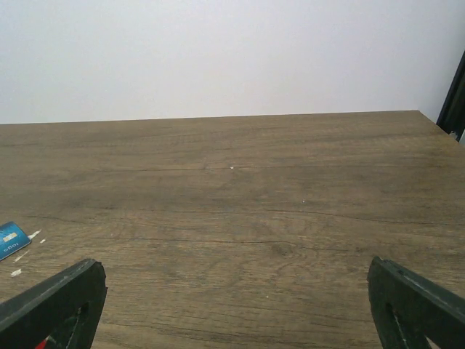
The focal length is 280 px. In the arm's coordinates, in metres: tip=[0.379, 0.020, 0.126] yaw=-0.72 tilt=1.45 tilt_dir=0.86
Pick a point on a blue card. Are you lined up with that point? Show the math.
Blue card: pixel (13, 239)
Where the gripper would land if lowered vertically: below the image
Offset right in the image ≈ -0.224 m
Offset up in the image ≈ 0.135 m
Image right, in the arm's axes = (cos(yaw), sin(yaw)) = (cos(-0.72), sin(-0.72)) = (0.752, -0.659)
Image up, in the arm's axes = (-sin(yaw), cos(yaw)) = (0.659, 0.752)
Move = offset right × image right + offset up × image up = -0.224 × (0.752, -0.659) + 0.135 × (0.659, 0.752) = (-0.079, 0.249) m
New position = tip + move = (0.379, 0.020) + (-0.079, 0.249) = (0.300, 0.269) m
Distance to move = √((-0.079)² + 0.249²) = 0.261 m
Lined up (within 0.02 m)? 0.261 ≥ 0.02, so no
